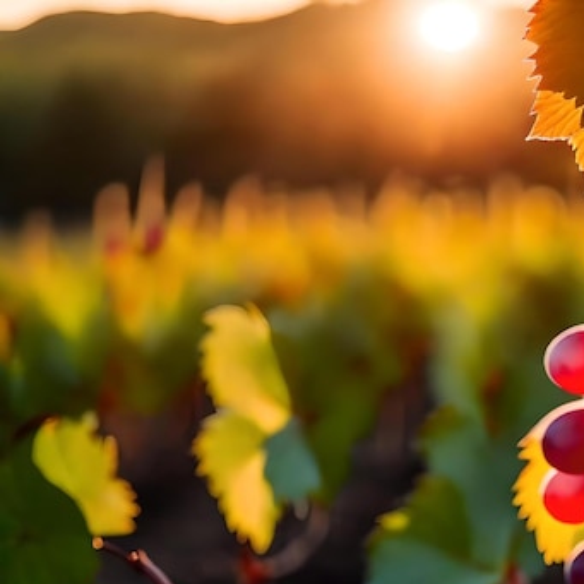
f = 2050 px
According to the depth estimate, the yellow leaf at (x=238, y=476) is ninety-six centimetres from the camera.
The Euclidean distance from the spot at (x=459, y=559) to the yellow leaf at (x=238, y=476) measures thirteen centimetres.
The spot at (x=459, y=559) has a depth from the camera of ninety centimetres.
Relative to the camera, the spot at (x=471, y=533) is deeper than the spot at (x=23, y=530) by twenty-nine centimetres.
